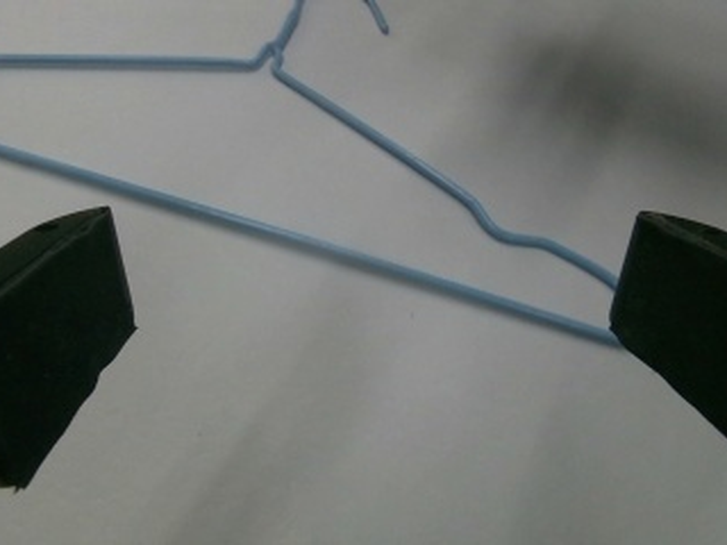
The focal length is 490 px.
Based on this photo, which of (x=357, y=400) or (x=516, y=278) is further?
(x=516, y=278)

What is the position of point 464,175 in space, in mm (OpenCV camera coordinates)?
(49, -47, 241)

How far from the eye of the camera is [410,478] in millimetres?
162

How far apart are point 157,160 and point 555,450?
201 mm

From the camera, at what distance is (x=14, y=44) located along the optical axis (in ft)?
0.807

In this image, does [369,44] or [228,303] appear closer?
[228,303]

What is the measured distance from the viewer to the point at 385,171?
0.234m

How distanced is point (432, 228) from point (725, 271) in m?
0.151

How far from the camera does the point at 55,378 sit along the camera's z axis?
67 millimetres

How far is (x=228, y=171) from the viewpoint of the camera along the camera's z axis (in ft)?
0.723

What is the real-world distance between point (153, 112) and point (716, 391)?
24.1 centimetres

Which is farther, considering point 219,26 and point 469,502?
point 219,26

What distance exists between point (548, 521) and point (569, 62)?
263 mm

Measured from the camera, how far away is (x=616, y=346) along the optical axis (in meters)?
0.202

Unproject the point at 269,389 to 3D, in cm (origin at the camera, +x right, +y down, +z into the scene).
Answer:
(-3.3, 4.1, 17.1)

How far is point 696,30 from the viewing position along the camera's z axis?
1.142 ft

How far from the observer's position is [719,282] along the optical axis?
0.073 meters
